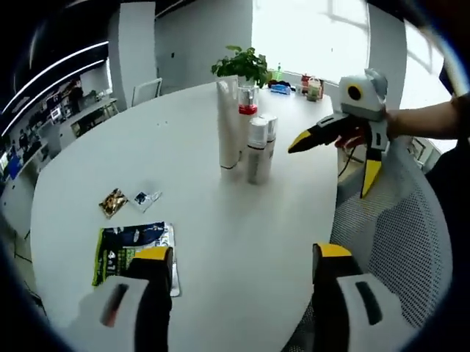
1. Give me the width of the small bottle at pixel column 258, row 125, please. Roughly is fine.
Approx. 3 cm.
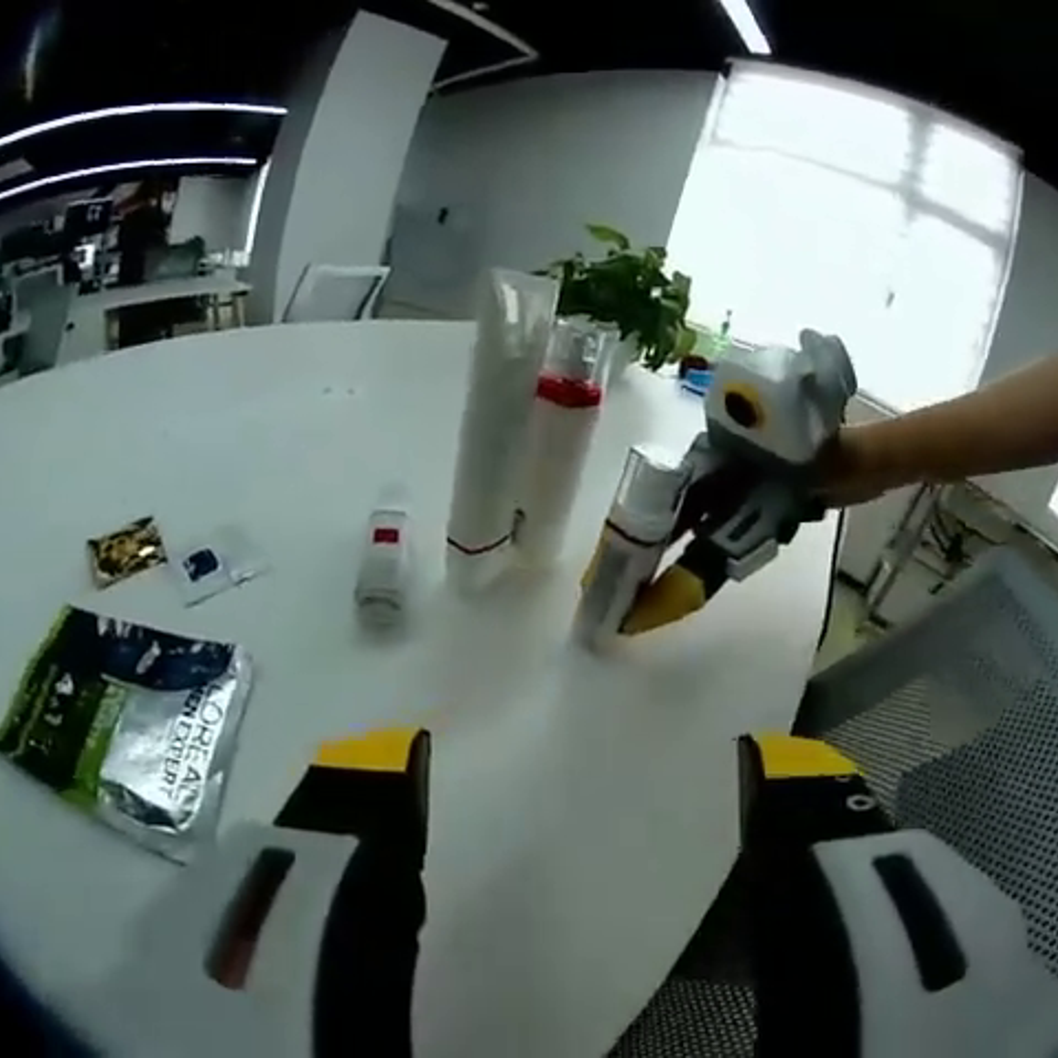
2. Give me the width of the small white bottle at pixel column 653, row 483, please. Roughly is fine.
Approx. 3 cm.
